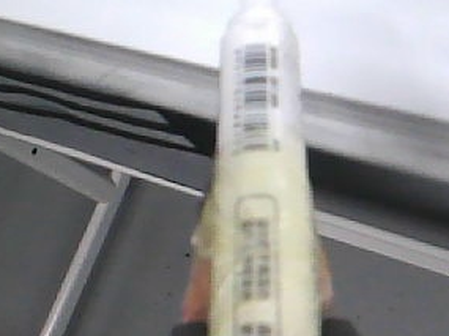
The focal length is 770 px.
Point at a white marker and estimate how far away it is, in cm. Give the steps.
Position in the image: (263, 306)
Edge pixels: (214, 261), (318, 259)
Apparent span = sqrt((318 - 214)^2 + (261 - 259)^2) = 104 px
Real span: about 1.5 cm
Depth = focal length * real span / apparent span = 770 * 1.5 / 104 = 11.1 cm
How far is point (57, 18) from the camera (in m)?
0.28
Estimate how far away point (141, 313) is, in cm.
119.0
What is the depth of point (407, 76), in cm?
22.2
